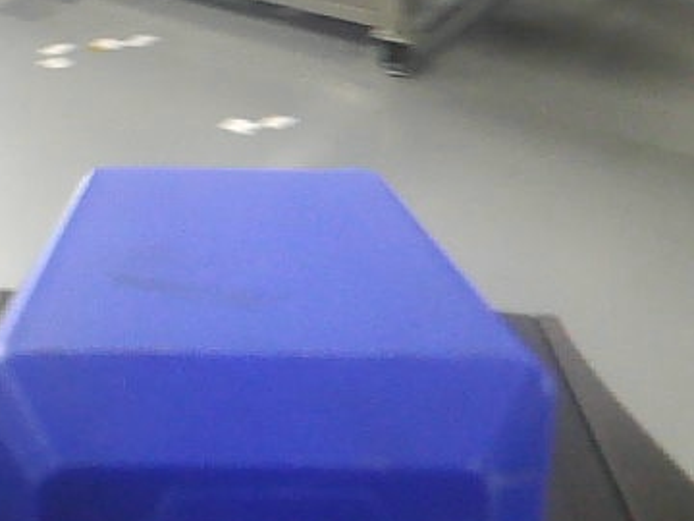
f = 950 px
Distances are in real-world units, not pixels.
**Question:** Say how far the spot at (303, 41) is from the spot at (575, 29).
**Answer:** About 0.66 m apart.

**Question:** Say how far the spot at (301, 41) is from the spot at (60, 143).
**Answer:** About 0.69 m apart.

**Question:** Say how far the spot at (567, 41) is from the spot at (118, 442).
**Answer:** About 2.38 m apart.

**Question:** Depth check: is the spot at (301, 41) in front of the spot at (193, 384) from the camera's point of view? Yes or no?
**Answer:** no

**Question:** Work out which of the spot at (575, 29) and the spot at (60, 143) is closer to the camera.
**Answer:** The spot at (60, 143), I think.

